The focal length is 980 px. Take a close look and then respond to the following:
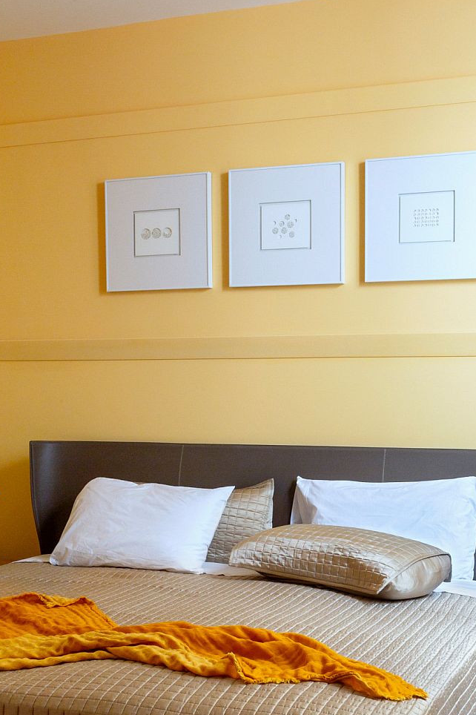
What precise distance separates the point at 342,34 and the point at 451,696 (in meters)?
2.95

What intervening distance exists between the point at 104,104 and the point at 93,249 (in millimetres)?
684

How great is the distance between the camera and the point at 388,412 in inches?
164

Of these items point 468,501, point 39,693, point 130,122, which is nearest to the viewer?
point 39,693

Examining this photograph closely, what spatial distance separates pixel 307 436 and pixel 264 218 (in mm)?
986

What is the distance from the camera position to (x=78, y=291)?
4732 millimetres

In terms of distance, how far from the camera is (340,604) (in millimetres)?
3082

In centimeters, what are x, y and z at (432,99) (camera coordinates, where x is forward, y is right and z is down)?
(414, 82, -108)

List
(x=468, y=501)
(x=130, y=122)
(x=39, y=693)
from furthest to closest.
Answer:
(x=130, y=122), (x=468, y=501), (x=39, y=693)

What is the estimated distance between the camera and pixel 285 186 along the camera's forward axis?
4343mm

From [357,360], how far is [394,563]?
1.26 metres

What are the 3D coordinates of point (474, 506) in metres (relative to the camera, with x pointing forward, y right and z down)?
(3.72, 0.91, 0.57)

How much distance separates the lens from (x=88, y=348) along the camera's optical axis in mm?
4676

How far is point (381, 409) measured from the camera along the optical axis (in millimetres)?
4167

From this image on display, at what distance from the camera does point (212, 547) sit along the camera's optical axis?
3.96 meters

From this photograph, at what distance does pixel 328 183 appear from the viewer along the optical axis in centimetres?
426

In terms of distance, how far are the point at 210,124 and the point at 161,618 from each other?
2438 mm

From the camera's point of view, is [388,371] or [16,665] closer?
[16,665]

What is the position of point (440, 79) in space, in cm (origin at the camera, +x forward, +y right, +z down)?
(414, 85, -116)

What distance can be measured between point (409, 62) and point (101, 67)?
1480mm

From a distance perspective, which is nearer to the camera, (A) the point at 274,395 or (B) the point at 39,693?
(B) the point at 39,693

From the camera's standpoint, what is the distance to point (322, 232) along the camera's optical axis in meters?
4.27

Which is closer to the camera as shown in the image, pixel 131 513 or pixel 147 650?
pixel 147 650
